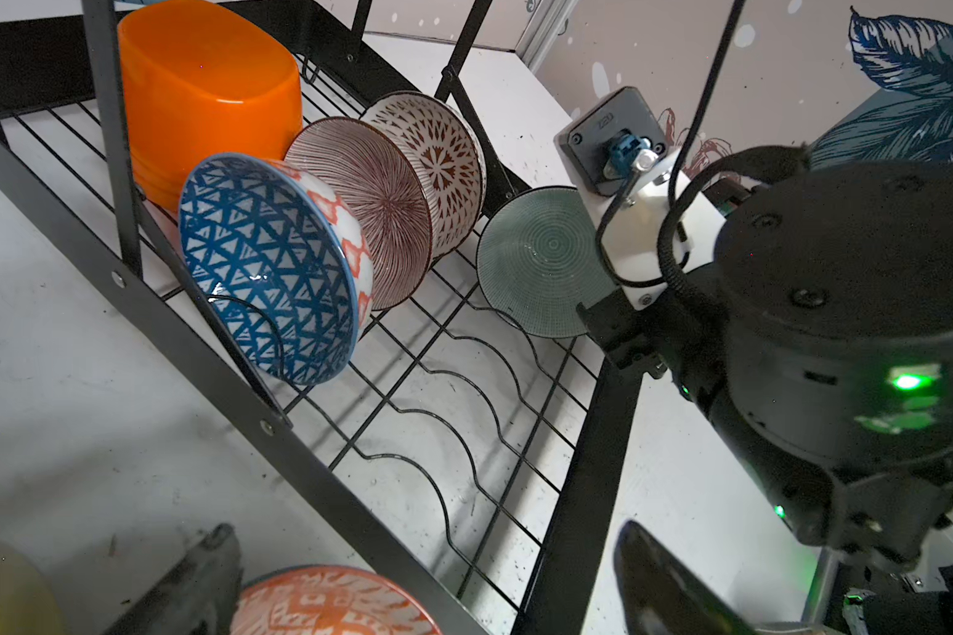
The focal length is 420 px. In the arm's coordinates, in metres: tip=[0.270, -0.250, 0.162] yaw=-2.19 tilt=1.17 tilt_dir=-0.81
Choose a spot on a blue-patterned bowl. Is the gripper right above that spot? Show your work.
Blue-patterned bowl: at (265, 259)
Going straight down, the gripper lands at: (336, 585)
Error right in the picture ~ -0.054 m
Error up in the picture ~ 0.154 m
Picture right, in the arm's axes = (cos(yaw), sin(yaw)) = (cos(-2.19), sin(-2.19)) = (-0.580, -0.814)
Picture up, in the arm's axes = (-sin(yaw), cos(yaw)) = (0.814, -0.580)
Move = error right * picture right + error up * picture up = -0.054 * (-0.580, -0.814) + 0.154 * (0.814, -0.580) = (0.157, -0.045) m
Goal = tip + move = (0.270, -0.250) + (0.157, -0.045) = (0.427, -0.295) m
Distance to move = sqrt(0.157**2 + (-0.045)**2) = 0.163 m
Lined up (within 0.02 m)? 0.163 >= 0.02, so no
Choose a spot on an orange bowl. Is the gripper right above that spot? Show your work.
Orange bowl: at (212, 79)
Going straight down, the gripper lands at: (336, 585)
Error right in the picture ~ -0.101 m
Error up in the picture ~ 0.209 m
Picture right, in the arm's axes = (cos(yaw), sin(yaw)) = (cos(-2.19), sin(-2.19)) = (-0.580, -0.814)
Picture up, in the arm's axes = (-sin(yaw), cos(yaw)) = (0.814, -0.580)
Move = error right * picture right + error up * picture up = -0.101 * (-0.580, -0.814) + 0.209 * (0.814, -0.580) = (0.229, -0.039) m
Goal = tip + move = (0.270, -0.250) + (0.229, -0.039) = (0.499, -0.289) m
Distance to move = sqrt(0.229**2 + (-0.039)**2) = 0.232 m
Lined up (within 0.02 m)? 0.232 >= 0.02, so no
